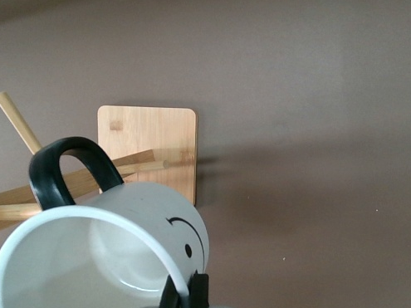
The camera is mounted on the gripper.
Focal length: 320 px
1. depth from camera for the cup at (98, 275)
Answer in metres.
The depth is 0.217 m.
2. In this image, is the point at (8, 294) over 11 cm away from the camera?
Yes
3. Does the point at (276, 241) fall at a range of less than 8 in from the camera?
No
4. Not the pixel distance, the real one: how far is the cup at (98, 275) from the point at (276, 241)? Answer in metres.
Approximately 0.332 m.
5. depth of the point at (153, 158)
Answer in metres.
Maybe 0.498 m.
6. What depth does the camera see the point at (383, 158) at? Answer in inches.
Looks like 17.4 in.
